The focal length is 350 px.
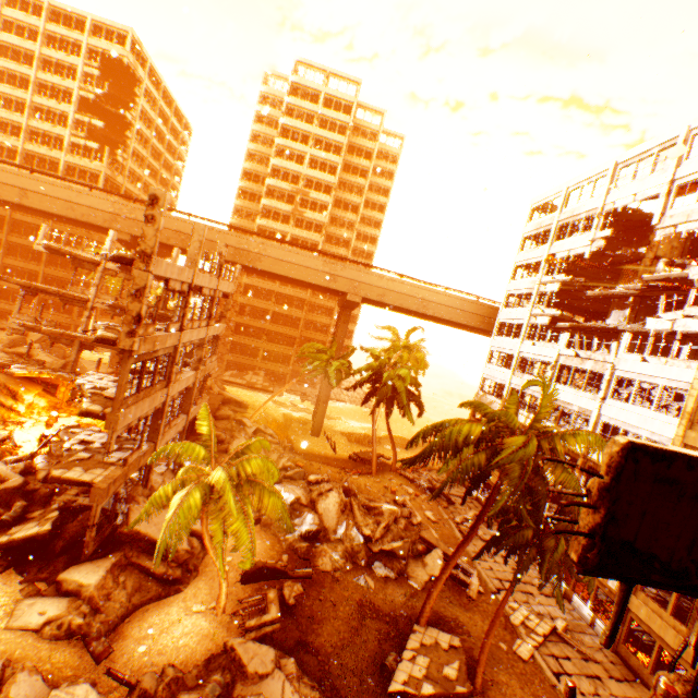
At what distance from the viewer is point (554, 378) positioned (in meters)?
27.1

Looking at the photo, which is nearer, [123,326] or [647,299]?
[123,326]

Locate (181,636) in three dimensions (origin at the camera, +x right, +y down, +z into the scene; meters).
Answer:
(-6.34, 10.89, 13.23)

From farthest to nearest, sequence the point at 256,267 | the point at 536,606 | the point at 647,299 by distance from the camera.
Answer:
the point at 256,267 → the point at 647,299 → the point at 536,606

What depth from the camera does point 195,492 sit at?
1024cm

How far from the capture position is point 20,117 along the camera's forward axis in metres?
44.9

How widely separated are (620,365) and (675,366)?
3.20m

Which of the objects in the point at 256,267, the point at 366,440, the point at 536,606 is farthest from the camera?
the point at 366,440

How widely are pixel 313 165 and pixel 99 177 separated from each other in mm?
31501

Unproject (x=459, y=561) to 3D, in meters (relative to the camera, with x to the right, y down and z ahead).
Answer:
(6.46, 12.37, 20.36)

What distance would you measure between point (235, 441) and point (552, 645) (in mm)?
22449

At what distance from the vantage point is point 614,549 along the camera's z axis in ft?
5.68

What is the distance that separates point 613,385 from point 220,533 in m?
23.9

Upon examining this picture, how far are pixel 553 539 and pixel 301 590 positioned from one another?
1133 centimetres

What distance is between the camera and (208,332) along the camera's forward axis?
75.8ft

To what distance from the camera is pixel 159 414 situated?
18234mm

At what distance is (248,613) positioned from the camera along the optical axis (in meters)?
14.2

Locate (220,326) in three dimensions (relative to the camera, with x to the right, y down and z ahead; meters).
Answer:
(-9.71, -1.69, 26.45)

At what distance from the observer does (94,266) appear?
2775 cm

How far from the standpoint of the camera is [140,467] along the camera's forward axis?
55.3ft

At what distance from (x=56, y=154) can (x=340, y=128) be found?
3922 cm

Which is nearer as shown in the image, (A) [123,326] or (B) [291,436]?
(A) [123,326]

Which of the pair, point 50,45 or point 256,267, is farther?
point 50,45
